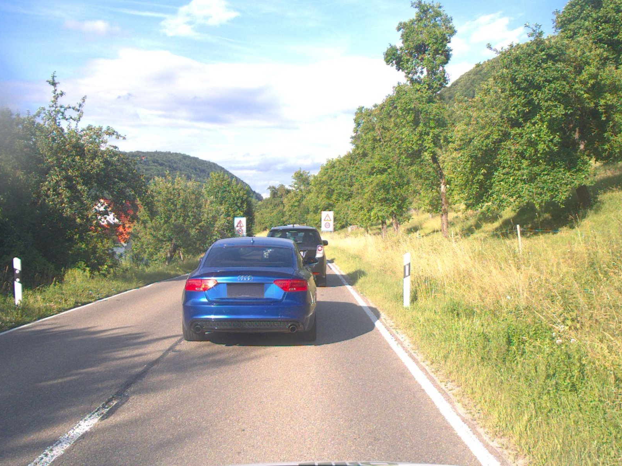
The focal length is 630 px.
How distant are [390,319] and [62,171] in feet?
54.4

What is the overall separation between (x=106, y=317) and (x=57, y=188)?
11.7 metres

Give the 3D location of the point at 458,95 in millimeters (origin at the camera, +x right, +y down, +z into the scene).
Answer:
(5301, -4708, 22483)

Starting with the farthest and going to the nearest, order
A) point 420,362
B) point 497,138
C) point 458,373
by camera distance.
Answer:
point 497,138 → point 420,362 → point 458,373

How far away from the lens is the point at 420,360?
7.45 m

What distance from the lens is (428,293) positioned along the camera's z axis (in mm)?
12738

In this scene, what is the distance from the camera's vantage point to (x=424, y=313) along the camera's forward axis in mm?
10856

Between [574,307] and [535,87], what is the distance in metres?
12.7

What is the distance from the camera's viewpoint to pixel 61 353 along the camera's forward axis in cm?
789

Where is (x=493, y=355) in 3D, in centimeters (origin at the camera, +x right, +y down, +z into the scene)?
(198, 126, 679)

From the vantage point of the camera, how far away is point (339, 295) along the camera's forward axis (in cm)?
1483

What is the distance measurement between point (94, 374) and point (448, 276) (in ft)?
27.5

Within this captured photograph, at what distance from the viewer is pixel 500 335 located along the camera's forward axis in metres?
7.44

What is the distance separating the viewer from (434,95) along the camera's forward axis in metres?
26.3

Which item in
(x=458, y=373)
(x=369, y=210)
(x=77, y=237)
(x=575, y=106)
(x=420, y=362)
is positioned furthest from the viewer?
(x=369, y=210)

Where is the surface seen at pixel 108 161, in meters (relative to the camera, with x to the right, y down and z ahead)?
(-7.76, -2.61, 24.09)

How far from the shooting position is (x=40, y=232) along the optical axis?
21.7 metres

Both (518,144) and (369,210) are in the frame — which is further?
(369,210)

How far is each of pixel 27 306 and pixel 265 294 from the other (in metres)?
6.12

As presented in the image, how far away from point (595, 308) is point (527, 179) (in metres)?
13.2

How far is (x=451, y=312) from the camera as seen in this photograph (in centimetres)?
1030

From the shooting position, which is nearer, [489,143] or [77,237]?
[489,143]

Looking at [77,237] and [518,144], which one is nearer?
[518,144]
